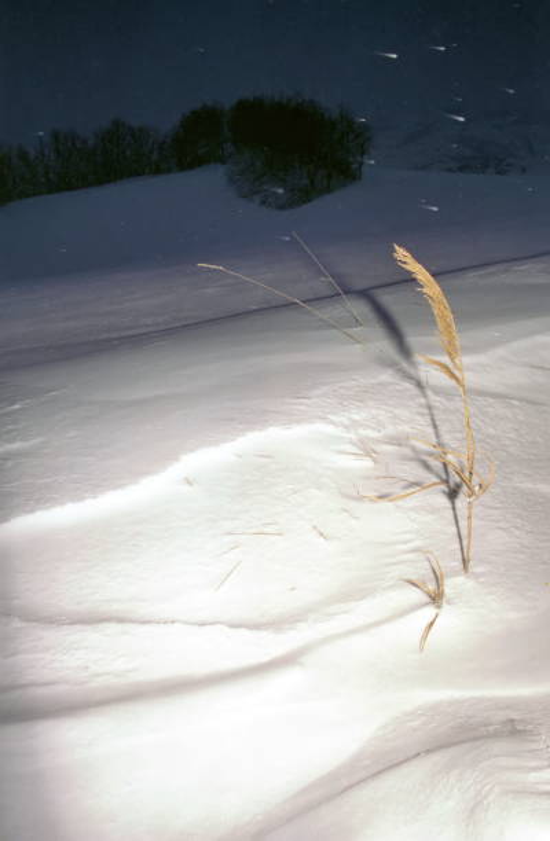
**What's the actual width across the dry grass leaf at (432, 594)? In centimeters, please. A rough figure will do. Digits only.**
7

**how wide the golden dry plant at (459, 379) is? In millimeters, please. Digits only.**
235

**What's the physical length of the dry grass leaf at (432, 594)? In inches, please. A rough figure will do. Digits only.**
6

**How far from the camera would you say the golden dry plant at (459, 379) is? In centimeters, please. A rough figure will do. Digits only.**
221

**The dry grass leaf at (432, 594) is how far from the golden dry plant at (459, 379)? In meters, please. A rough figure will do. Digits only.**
0.40

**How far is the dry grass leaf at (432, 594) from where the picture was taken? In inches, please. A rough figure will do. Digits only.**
81

